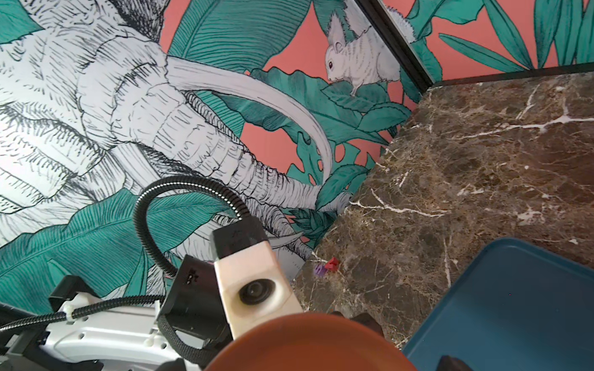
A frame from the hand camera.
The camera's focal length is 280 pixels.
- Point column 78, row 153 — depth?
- About 59.5 centimeters
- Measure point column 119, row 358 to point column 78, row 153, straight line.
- About 46.4 centimeters
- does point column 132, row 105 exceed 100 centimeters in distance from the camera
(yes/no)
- No
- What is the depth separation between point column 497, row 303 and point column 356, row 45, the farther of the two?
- About 39.1 centimeters
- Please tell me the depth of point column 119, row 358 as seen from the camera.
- About 27.9 centimeters
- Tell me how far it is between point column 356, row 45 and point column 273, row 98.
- About 24.8 centimeters
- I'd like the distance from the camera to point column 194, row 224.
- About 69.2 centimeters
